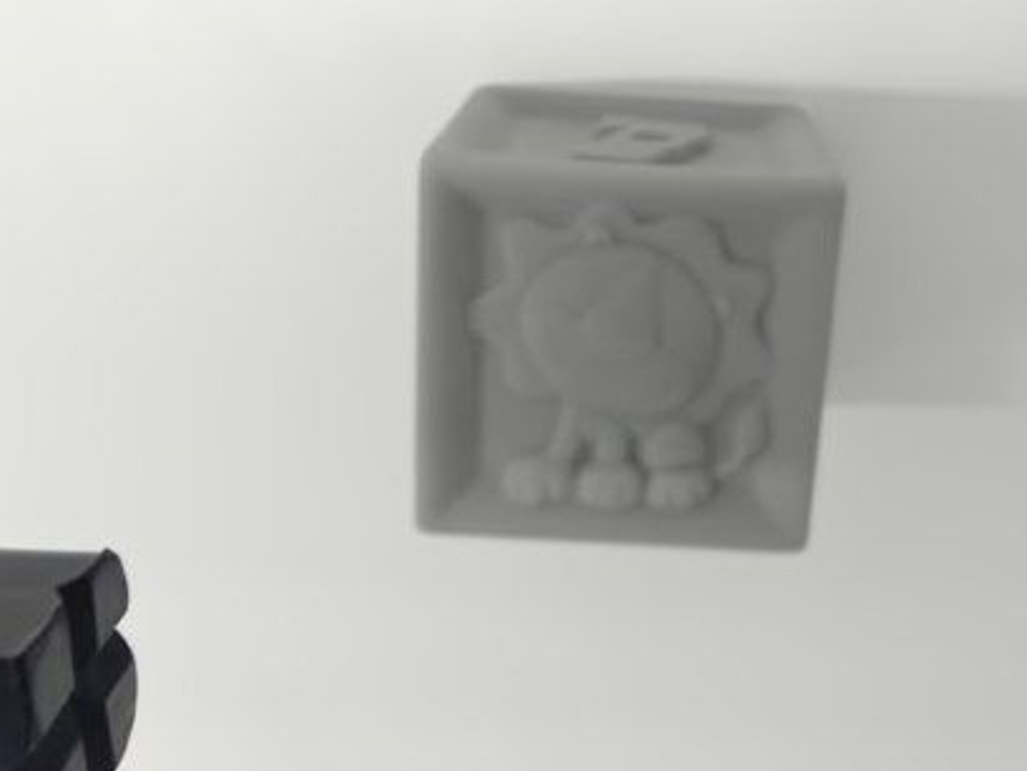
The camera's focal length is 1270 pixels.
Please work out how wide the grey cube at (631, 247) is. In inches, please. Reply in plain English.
The real-world width of the grey cube at (631, 247) is close to 2 inches.
